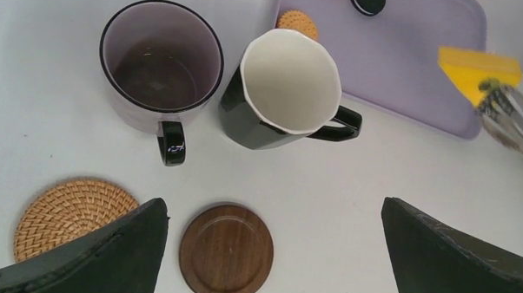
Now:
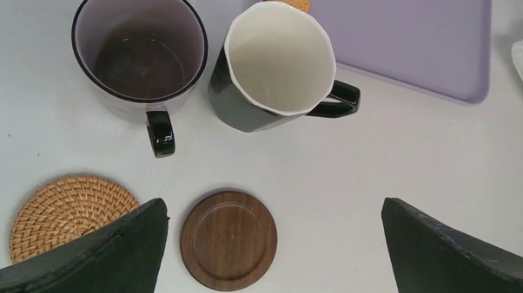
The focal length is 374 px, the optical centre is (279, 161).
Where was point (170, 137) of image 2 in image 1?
[181, 147]
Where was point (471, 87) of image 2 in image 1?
[464, 124]
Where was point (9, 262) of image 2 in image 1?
[11, 260]
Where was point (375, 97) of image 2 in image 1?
[375, 126]
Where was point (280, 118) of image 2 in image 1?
[285, 137]
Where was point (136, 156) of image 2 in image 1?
[144, 164]
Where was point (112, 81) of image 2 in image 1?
[128, 92]
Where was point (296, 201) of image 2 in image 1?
[294, 220]
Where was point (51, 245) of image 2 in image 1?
[54, 245]
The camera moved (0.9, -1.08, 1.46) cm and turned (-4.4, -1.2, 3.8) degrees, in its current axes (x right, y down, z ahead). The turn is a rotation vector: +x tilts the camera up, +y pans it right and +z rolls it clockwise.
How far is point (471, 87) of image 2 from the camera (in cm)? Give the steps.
Same point in image 1: (464, 124)
Lens distortion: small
Without the rotation = (464, 124) rotated by (4.4, 1.2, -3.8) degrees = (472, 81)
Shift in y = 81 - 87 = -6 px, too small to triangulate
Depth ~ 47.0 cm
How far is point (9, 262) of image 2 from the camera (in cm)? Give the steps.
Same point in image 1: (11, 260)
Lens distortion: small
Without the rotation = (11, 260) rotated by (4.4, 1.2, -3.8) degrees = (33, 245)
Shift in x = 33 - 9 = 24 px
Pixels from centre = 33 - 279 = -246 px
Depth = (focal length * move right - pixels from centre * move ahead) / shift = (374 * 0.9 - (-246) * 1.46) / 24 = (336.6 - (-359.16)) / 24 = 695.76 / 24 = 29.0 cm
